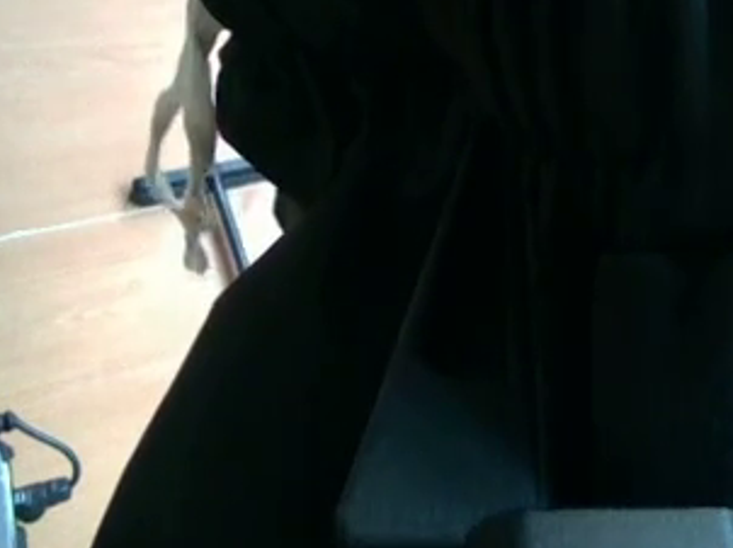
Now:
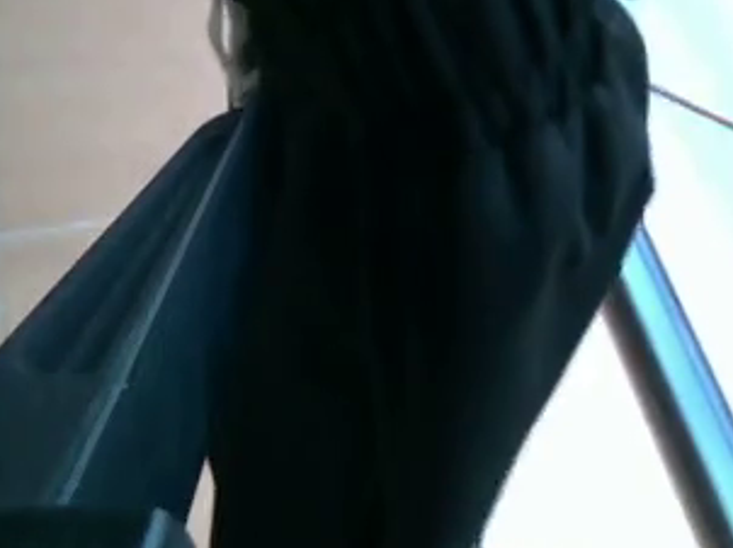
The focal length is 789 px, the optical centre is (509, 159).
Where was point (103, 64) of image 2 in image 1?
[25, 62]
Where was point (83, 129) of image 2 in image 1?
[10, 133]
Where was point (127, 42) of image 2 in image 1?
[49, 37]
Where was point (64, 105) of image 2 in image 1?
out of view
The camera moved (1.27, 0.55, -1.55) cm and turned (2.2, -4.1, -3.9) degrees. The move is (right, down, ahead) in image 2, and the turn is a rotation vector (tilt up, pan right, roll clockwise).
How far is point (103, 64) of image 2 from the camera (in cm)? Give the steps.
Same point in image 1: (25, 62)
Lens distortion: small
Without the rotation = (25, 62) rotated by (-2.2, 4.1, 3.9) degrees = (108, 66)
Shift in x = 108 − 103 = 5 px, too small to triangulate
Depth ≈ 129.6 cm
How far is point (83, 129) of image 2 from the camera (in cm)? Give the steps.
Same point in image 1: (10, 133)
Lens distortion: small
Without the rotation = (10, 133) rotated by (-2.2, 4.1, 3.9) degrees = (88, 133)
Shift in x = 88 − 83 = 5 px, too small to triangulate
Depth ≈ 122.4 cm
